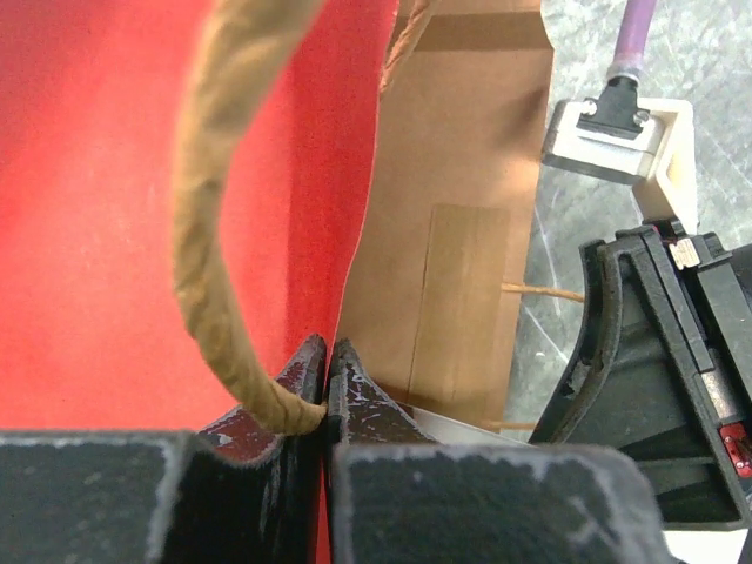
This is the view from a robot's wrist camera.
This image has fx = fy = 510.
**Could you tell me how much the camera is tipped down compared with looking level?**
about 76°

